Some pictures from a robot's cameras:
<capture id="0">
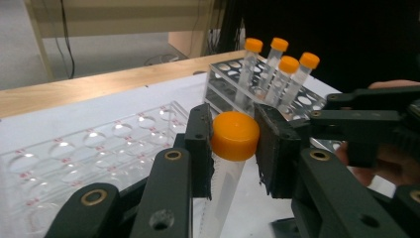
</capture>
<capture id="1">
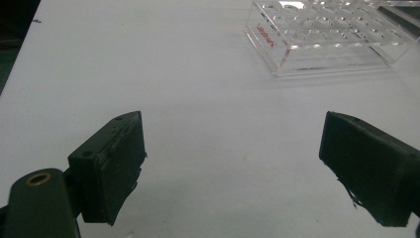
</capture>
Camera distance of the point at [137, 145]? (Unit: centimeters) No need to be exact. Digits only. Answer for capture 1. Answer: 9
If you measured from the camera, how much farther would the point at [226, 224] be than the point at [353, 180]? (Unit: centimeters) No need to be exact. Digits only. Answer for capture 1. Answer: 3
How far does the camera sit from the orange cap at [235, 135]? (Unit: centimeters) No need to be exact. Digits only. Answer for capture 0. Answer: 8
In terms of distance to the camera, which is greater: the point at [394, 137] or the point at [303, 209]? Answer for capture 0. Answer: point at [394, 137]
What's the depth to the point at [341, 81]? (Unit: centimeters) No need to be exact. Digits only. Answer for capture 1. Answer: 21
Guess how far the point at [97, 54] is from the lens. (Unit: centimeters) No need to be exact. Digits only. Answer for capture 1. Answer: 18
